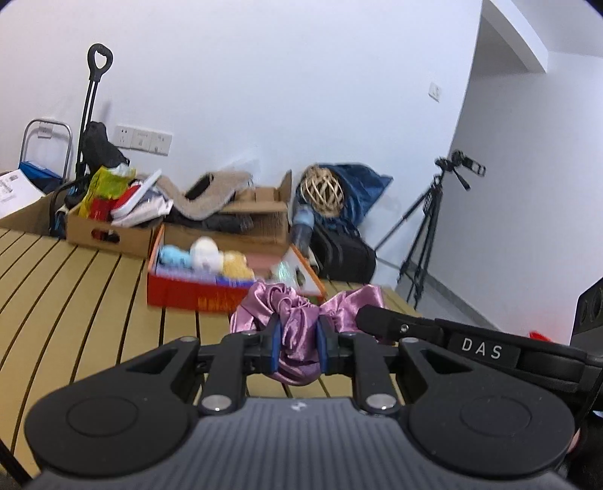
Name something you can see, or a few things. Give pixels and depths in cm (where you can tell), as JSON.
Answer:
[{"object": "shiny purple satin cloth", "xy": [298, 332], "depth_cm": 14.1}, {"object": "red box", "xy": [196, 294], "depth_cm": 44.2}, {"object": "slatted wooden table", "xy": [94, 302], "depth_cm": 37.7}, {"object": "wicker ball", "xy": [324, 190], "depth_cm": 110.8}, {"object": "black bag", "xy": [343, 253]}, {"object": "tripod", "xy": [430, 222]}]

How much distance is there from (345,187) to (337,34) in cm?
73.6

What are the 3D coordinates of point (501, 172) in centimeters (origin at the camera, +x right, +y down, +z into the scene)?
(174.2, -68.6, 191.1)

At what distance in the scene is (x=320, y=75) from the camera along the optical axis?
1054mm

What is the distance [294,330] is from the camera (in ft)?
0.462

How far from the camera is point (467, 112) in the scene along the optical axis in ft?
7.312

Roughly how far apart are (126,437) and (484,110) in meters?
3.054

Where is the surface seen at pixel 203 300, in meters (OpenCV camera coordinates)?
(-0.163, 0.082, 0.452)

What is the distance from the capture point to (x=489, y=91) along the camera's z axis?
196.8 centimetres

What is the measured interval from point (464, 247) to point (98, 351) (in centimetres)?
261.7

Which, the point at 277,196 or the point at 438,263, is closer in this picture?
the point at 277,196

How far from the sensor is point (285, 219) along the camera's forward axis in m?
0.871

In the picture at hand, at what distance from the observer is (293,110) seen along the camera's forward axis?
43.00 inches

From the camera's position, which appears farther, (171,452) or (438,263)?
(438,263)

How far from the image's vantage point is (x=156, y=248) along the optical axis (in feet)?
1.570

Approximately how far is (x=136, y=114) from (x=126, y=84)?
0.148m

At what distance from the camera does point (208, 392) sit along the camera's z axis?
0.063 m

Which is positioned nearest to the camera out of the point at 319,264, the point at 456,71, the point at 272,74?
the point at 319,264
